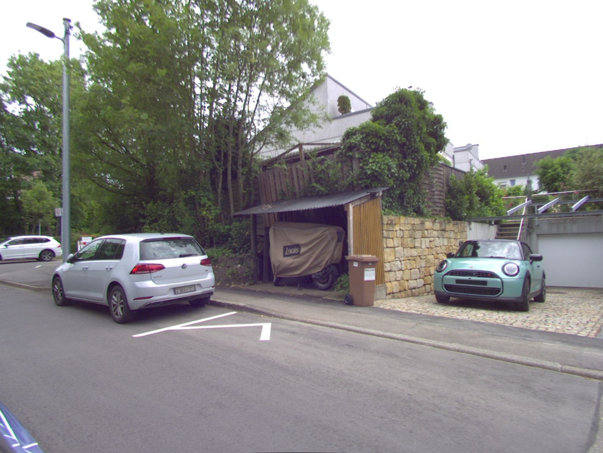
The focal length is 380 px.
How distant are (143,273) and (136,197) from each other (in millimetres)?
10191

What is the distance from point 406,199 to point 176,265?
631 cm

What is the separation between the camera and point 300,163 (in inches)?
401

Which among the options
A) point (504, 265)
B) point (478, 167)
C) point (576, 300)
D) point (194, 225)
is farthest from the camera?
point (478, 167)

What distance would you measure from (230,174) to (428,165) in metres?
5.72

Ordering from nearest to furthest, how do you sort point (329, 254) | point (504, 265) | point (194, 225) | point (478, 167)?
1. point (504, 265)
2. point (329, 254)
3. point (194, 225)
4. point (478, 167)

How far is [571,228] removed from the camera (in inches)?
597

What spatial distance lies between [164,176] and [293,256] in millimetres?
7602

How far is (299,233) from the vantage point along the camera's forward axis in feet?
27.6

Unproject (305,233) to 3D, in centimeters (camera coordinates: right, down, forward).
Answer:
(9, 15, 833)

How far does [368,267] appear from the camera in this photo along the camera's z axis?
6.88 m

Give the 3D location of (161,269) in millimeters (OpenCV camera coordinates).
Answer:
(-2270, 672, 6068)

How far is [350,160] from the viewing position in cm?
924

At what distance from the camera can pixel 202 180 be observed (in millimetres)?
11351

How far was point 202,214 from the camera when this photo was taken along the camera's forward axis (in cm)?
1097

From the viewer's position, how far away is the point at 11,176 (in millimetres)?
32249

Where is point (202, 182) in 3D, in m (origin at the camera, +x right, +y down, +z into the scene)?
(-3.00, -1.29, 11.35)

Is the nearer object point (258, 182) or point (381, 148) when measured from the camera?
point (381, 148)

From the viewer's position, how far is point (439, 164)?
399 inches

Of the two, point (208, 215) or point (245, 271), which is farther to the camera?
point (208, 215)

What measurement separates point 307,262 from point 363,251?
132 cm

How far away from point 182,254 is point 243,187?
5751mm

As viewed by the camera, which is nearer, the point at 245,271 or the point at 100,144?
the point at 245,271
